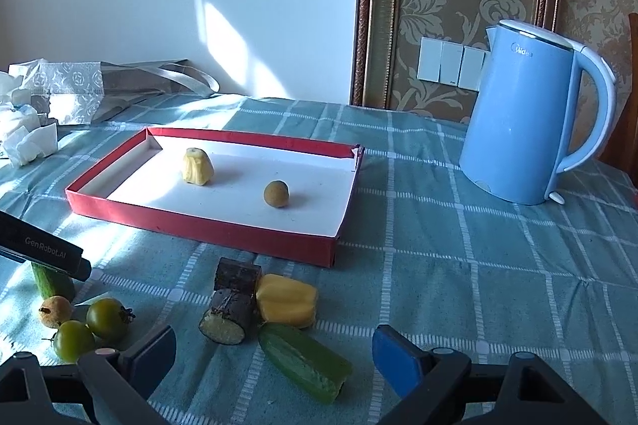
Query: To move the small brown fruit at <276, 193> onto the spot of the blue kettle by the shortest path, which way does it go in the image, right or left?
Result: right
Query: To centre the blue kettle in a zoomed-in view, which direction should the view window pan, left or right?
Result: right
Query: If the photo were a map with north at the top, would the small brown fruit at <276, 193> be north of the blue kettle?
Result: no
